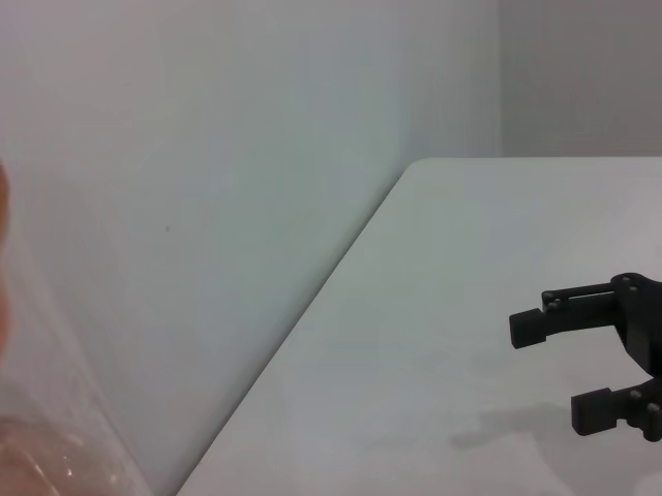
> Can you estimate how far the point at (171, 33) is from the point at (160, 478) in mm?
292 millimetres
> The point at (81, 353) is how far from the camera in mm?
359 millimetres
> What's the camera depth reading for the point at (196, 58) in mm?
414 millimetres
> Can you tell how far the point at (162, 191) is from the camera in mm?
400 millimetres
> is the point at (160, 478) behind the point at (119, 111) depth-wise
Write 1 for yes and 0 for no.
1
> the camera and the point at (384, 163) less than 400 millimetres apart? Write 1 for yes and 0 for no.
0
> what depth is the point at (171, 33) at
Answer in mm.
391 millimetres
